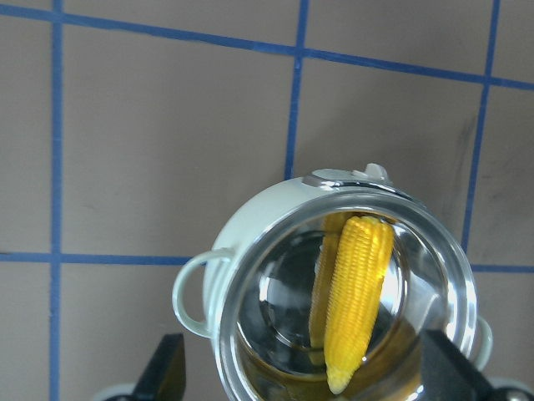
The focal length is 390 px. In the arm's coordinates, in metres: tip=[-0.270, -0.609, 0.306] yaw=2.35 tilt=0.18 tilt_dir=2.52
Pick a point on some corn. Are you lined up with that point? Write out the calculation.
Corn: at (365, 242)
Spot straight below the gripper: (252, 260)
Offset right in the image ≈ 0.109 m
Offset up in the image ≈ 0.004 m
Image right, in the arm's axes = (cos(yaw), sin(yaw)) = (cos(2.35), sin(2.35)) = (-0.703, 0.711)
Image up, in the arm's axes = (-sin(yaw), cos(yaw)) = (-0.711, -0.703)
Move = offset right × image right + offset up × image up = 0.109 × (-0.703, 0.711) + 0.004 × (-0.711, -0.703) = (-0.079, 0.075) m
New position = tip + move = (-0.270, -0.609) + (-0.079, 0.075) = (-0.349, -0.534) m
Distance to move = √((-0.079)² + 0.075²) = 0.109 m
Lined up (within 0.02 m)? 0.109 ≥ 0.02, so no
